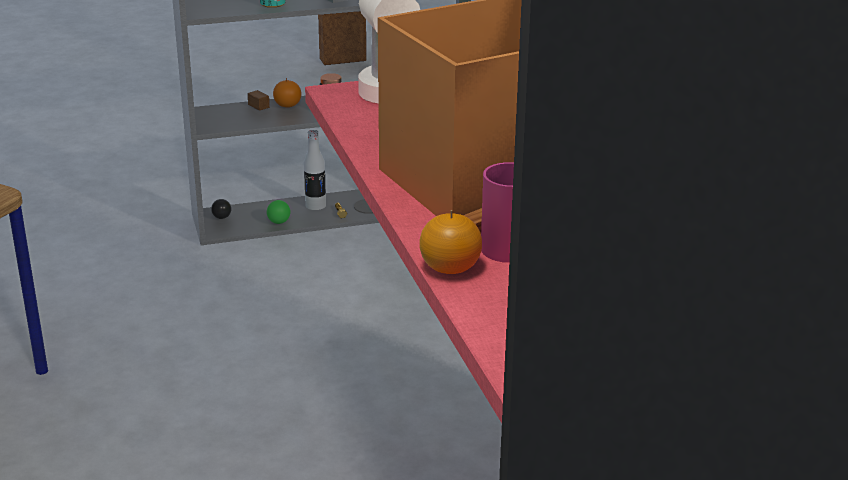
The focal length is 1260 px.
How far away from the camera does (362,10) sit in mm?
1938

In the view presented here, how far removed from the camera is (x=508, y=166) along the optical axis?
1.533 meters

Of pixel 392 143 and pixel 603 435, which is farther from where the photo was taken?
pixel 392 143

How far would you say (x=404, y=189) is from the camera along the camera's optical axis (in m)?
1.695

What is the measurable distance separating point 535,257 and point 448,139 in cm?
43.1

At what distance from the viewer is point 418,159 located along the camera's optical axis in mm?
1637

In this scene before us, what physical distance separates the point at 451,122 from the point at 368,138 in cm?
32.9

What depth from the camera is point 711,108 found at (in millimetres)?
1133

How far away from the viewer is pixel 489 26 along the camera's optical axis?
1.733 meters

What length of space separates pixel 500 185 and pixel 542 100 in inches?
16.03

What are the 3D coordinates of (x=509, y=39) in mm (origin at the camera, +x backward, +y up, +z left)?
(-1760, 280, -120)

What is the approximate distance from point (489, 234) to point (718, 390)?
0.353 metres

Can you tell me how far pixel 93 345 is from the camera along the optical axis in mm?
3017

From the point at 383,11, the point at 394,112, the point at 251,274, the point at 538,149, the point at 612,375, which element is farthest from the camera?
the point at 251,274

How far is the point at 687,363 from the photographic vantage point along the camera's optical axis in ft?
4.166

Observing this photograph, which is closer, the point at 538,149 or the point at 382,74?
the point at 538,149

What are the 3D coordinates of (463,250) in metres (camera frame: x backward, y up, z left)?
(-1.461, -0.012, -0.046)

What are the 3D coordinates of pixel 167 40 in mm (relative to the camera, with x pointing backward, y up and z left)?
(-4884, 775, 996)

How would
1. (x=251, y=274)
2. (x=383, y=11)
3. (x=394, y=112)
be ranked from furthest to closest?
(x=251, y=274) > (x=383, y=11) > (x=394, y=112)

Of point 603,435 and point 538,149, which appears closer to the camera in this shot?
point 538,149

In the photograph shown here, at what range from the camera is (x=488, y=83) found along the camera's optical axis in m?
1.529

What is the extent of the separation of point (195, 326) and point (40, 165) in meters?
1.105

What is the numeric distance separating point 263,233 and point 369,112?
63.49 inches
